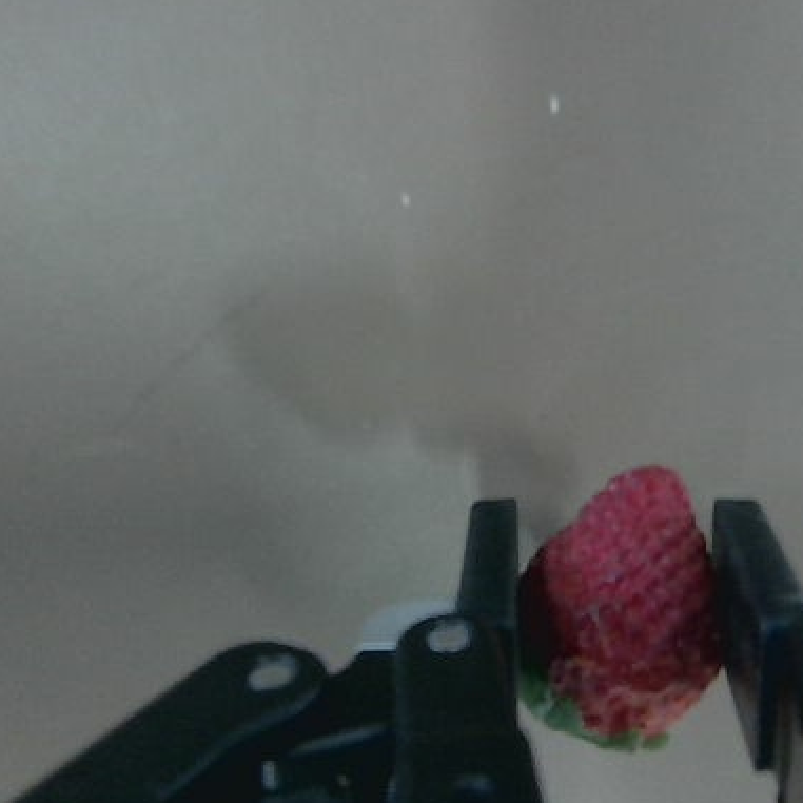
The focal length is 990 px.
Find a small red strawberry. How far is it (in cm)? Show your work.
Position in the image: (618, 589)
Edges: (614, 480), (623, 748)
Span in pixels = sqrt((623 - 614)^2 + (748 - 480)^2) = 268 px
Physical span ≈ 4.0 cm
Depth = focal length * physical span / span in pixels = 990 * 4.0 / 268 = 14.8 cm
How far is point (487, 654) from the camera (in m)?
0.110
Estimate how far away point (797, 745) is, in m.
0.099
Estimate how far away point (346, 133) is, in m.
0.137
